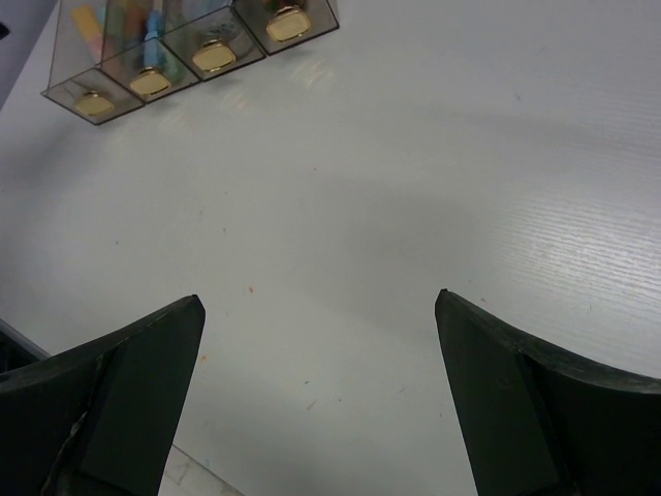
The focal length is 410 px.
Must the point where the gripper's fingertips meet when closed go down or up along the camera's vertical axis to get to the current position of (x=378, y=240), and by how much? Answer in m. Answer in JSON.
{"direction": "up", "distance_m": 0.027}

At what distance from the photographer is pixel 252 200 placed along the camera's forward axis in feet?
1.204

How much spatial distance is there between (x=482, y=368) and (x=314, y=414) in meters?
0.217

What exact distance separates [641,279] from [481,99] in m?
0.166

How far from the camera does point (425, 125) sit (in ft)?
1.062

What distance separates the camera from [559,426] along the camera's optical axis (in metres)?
0.069

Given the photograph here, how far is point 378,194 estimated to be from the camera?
1.059ft

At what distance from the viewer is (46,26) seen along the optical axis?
59.3 centimetres

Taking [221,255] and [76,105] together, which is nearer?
[221,255]

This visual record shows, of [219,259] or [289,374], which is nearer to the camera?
[289,374]

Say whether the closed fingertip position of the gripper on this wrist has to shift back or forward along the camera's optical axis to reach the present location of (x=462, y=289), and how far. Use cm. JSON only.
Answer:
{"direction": "forward", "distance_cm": 13.1}

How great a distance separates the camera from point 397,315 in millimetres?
292

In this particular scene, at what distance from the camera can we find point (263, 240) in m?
0.351

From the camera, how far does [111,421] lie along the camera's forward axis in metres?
0.088

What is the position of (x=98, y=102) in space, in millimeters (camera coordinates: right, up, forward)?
(-252, 159, 435)

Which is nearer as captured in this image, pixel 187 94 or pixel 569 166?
pixel 569 166

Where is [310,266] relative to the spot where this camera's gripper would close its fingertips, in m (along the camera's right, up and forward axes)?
(-0.013, 0.007, 0.179)

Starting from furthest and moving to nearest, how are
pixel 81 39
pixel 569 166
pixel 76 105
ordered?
pixel 81 39, pixel 76 105, pixel 569 166

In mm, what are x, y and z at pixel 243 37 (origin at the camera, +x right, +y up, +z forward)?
(-84, 201, 382)

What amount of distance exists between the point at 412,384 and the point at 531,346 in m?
0.196

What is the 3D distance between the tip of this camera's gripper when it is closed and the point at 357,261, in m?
0.167

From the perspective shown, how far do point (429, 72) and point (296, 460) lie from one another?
0.318 meters

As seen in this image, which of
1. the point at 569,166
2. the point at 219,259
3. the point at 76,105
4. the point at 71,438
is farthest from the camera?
the point at 76,105

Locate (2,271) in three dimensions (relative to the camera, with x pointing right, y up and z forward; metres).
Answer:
(-0.390, -0.024, 0.476)

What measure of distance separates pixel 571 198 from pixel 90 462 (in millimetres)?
291

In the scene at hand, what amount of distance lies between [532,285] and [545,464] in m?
0.212

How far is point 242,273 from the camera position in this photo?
351mm
